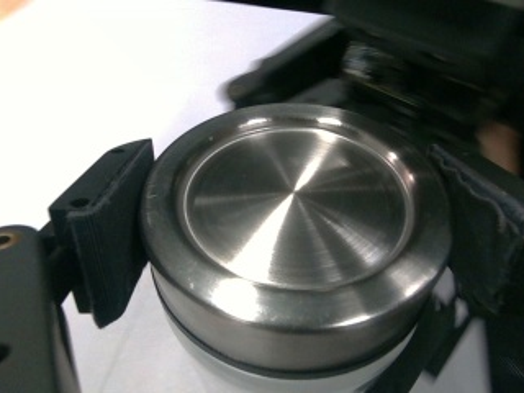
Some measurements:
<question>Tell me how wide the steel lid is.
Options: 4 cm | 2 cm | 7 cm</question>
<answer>7 cm</answer>
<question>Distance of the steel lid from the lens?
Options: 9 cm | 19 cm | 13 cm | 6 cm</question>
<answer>9 cm</answer>
